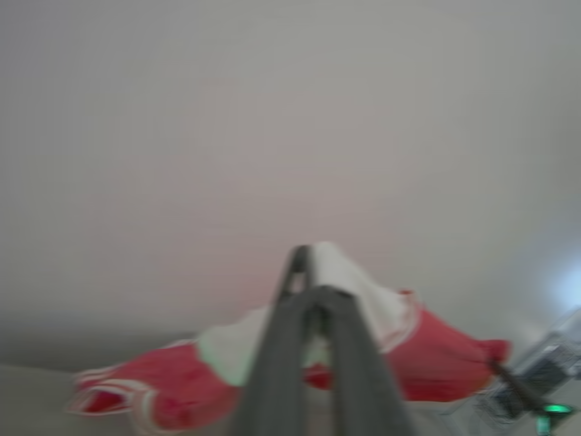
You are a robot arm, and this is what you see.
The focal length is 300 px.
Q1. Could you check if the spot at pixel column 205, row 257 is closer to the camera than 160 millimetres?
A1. no

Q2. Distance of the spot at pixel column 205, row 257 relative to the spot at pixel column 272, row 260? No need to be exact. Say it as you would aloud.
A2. seventy-eight millimetres

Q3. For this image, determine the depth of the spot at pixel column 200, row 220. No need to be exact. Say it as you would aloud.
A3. three hundred thirty millimetres

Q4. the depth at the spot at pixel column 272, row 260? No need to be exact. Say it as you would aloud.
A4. three hundred seventy-six millimetres

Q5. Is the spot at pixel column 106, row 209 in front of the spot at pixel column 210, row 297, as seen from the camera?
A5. yes

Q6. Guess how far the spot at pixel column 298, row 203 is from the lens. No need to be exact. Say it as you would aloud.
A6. three hundred forty-eight millimetres

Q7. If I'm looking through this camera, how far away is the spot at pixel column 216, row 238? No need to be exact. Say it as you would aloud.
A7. three hundred forty-four millimetres

